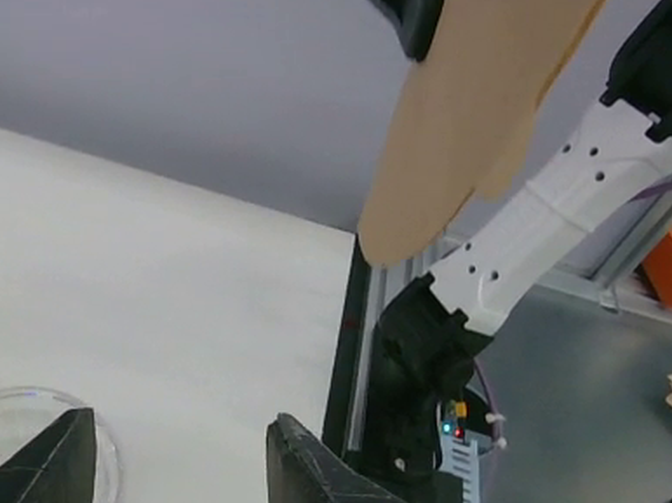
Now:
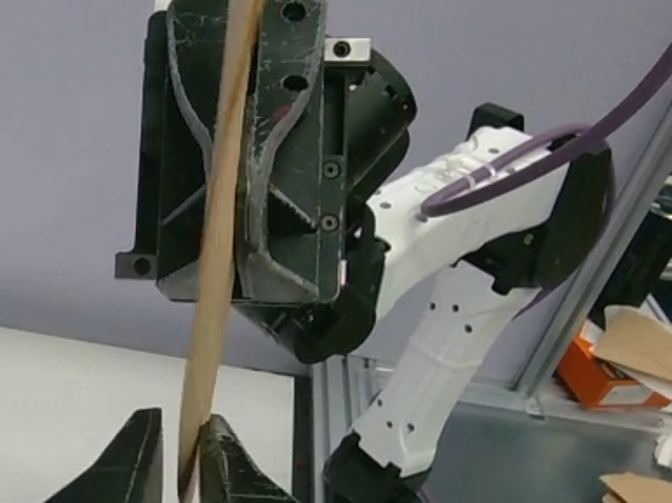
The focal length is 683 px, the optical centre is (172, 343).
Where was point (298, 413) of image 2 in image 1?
[355, 270]
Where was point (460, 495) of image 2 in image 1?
[514, 373]
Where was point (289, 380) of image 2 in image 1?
[351, 236]
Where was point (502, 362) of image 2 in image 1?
[586, 249]
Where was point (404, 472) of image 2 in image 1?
[470, 324]
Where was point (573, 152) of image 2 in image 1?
moved
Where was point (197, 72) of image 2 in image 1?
moved
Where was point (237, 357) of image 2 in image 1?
[297, 208]
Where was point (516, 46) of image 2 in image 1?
out of view
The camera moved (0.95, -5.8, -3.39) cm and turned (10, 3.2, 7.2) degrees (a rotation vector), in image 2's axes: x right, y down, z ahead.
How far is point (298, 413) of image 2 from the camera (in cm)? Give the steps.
Same point in image 1: (355, 270)
Lens distortion: small
Without the rotation = (355, 270) rotated by (-10, -3.2, -7.2) degrees = (311, 370)
Parallax in y = 370 − 413 = -43 px
Pixels from centre = 370 − 343 = 27 px
Depth = (focal length × move down − pixels from centre × move ahead) ÷ parallax = (683 × (-5.8) − 27 × (-3.39)) ÷ (-43) = (-3961.4 − (-91.53)) ÷ (-43) = -3869.87 ÷ (-43) = 90.0 cm
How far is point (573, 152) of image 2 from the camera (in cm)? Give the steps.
Same point in image 1: it moved, so can't triangulate
Depth by eye ≈ 41.2 cm
